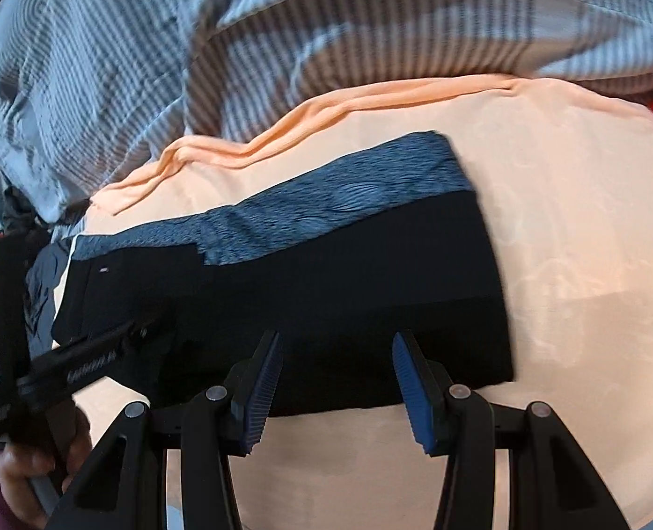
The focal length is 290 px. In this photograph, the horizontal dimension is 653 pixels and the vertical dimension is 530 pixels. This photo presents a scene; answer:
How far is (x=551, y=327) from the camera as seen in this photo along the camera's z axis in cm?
14.5

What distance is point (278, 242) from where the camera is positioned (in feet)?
0.66

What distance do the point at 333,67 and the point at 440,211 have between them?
18.6 cm

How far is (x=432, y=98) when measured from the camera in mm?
235

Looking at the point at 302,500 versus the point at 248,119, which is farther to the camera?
the point at 248,119

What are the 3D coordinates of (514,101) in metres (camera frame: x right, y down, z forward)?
(0.179, -0.159, 0.204)

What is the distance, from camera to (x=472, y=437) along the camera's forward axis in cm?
5.7

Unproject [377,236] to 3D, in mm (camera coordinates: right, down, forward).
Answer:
(30, -17, 169)

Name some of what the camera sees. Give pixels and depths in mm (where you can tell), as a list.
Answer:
- pants (325,282)
- rumpled blue-and-white striped blanket (157,48): 215 mm
- peach-orange sheet (577,235): 153 mm

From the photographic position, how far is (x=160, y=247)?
278 millimetres

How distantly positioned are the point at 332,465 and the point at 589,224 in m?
0.26

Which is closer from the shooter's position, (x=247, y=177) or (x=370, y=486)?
(x=370, y=486)

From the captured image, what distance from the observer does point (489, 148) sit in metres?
0.20

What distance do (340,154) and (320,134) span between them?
39 mm

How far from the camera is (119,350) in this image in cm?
13.5

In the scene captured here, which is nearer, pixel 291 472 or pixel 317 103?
pixel 291 472

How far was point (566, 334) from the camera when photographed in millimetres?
138

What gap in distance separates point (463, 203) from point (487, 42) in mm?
176
